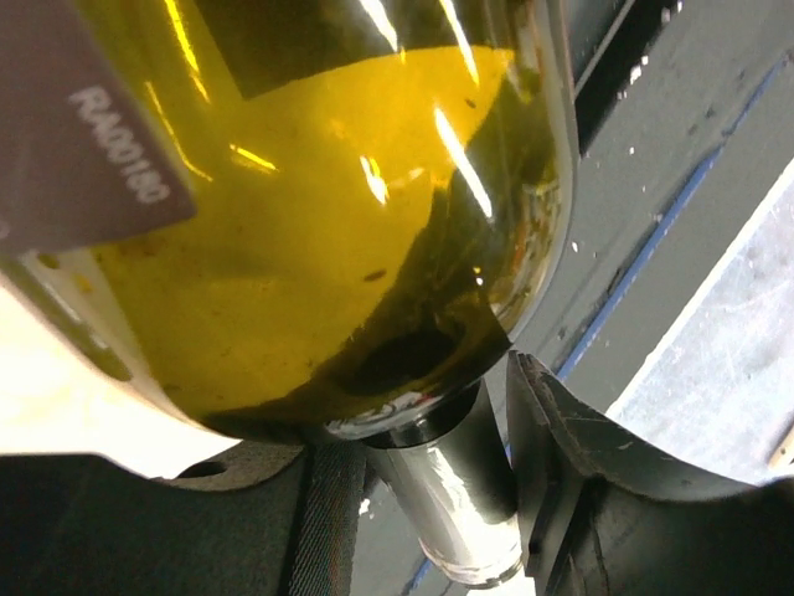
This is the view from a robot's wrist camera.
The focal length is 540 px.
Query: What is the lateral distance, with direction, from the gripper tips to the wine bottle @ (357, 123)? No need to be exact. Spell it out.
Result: Left one centimetre
